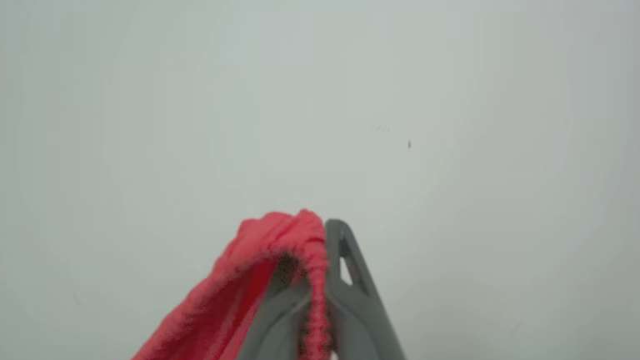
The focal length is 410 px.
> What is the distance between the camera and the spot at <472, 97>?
Approximately 49.5 centimetres.
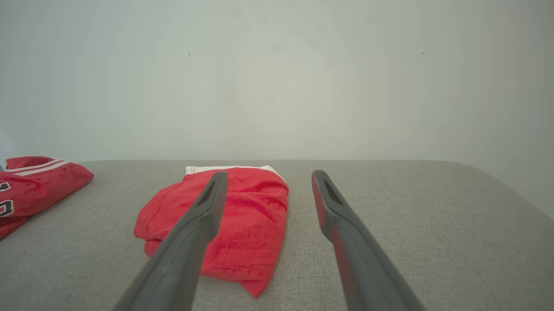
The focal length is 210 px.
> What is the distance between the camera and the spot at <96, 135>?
Approximately 75.4 centimetres.
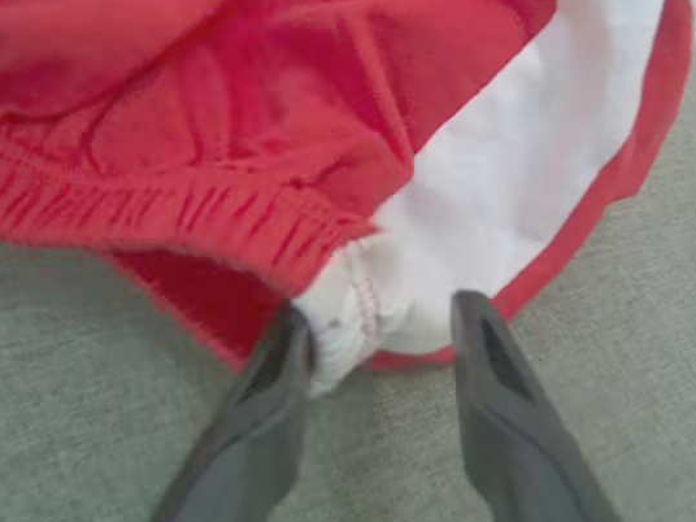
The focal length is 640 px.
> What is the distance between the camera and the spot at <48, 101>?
Approximately 12.7 centimetres.
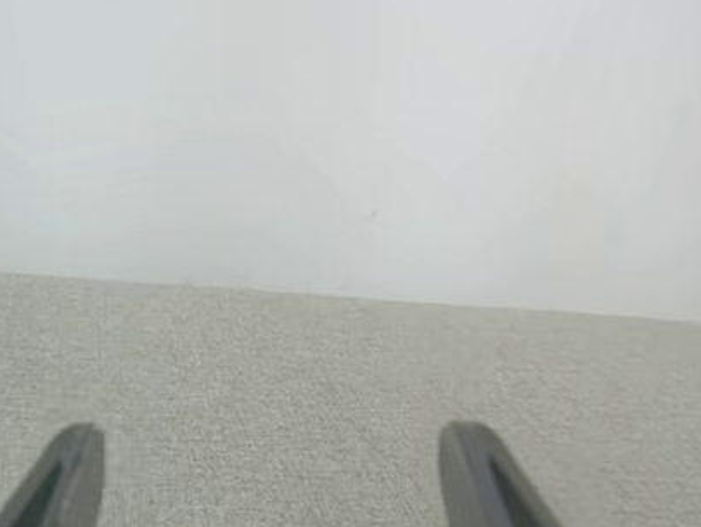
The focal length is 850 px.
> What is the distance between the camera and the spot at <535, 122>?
Approximately 59.8 centimetres.
